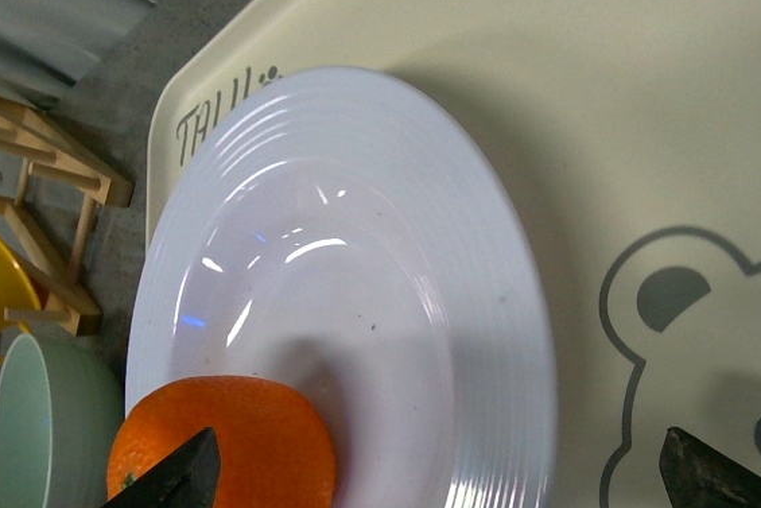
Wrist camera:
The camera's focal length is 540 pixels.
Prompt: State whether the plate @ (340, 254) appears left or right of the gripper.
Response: Left

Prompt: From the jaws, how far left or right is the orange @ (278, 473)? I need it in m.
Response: Left: 0.040 m

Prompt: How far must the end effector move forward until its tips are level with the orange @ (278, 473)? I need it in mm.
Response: Around 42 mm

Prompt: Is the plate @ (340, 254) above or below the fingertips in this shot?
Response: Above

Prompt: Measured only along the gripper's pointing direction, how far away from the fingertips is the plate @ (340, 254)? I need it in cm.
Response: Around 10.9 cm

